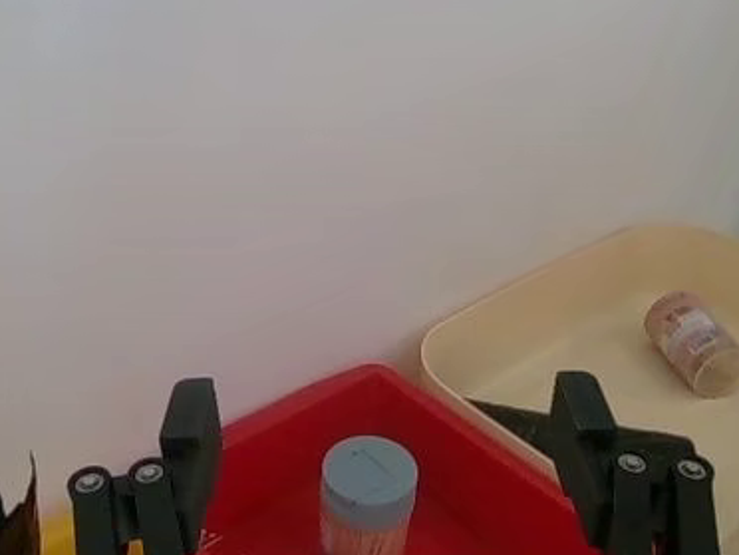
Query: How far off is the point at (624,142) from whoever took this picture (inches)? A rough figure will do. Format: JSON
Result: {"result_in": 27}
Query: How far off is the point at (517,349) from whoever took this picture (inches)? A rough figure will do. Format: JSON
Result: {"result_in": 26}
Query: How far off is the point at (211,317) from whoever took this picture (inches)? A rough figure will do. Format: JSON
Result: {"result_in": 16}
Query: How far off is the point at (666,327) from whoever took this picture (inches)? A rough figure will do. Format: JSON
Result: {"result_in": 27}
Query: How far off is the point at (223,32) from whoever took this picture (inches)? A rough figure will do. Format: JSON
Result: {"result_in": 14}
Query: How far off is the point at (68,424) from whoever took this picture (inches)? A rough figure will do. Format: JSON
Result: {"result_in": 15}
